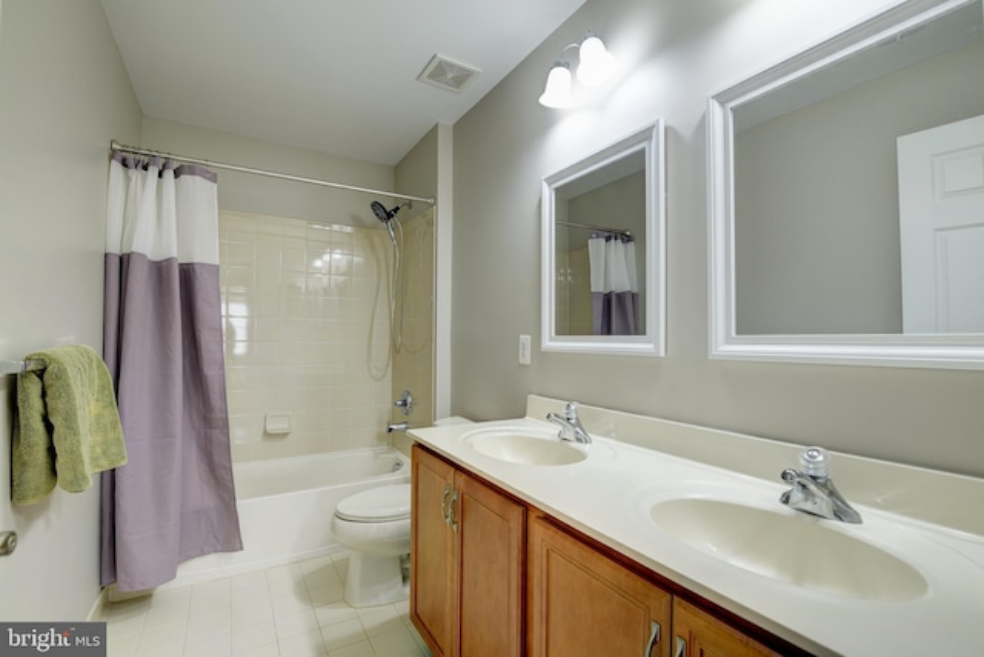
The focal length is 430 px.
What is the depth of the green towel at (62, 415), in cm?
103.6
